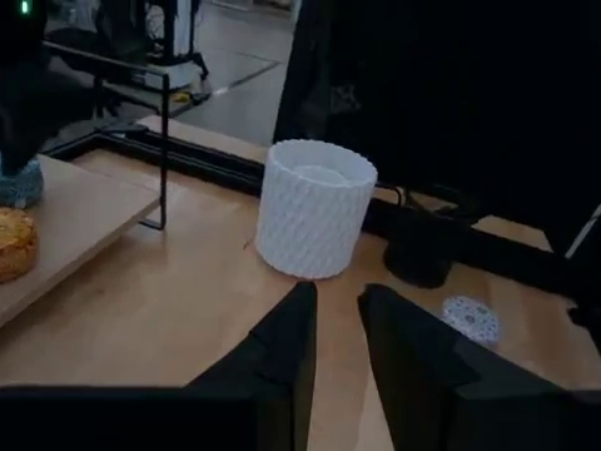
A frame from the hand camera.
Input: Which is nearer in depth, the spot at <592, 23> or the spot at <294, 154>?
Output: The spot at <294, 154> is the nearer one.
Input: Camera-wise, the spot at <143, 130> or the spot at <254, 36>, which is closer?
Output: Closer: the spot at <143, 130>
Input: Looking at this photo, what's the depth of the spot at <382, 317>?
Output: About 8.6 cm.
Input: At what distance from the camera does the spot at <346, 204> appear?
Output: Estimated at 41.9 cm.
Input: How much distance separates the camera from the spot at <100, 171>?
Output: Its depth is about 58.0 cm.
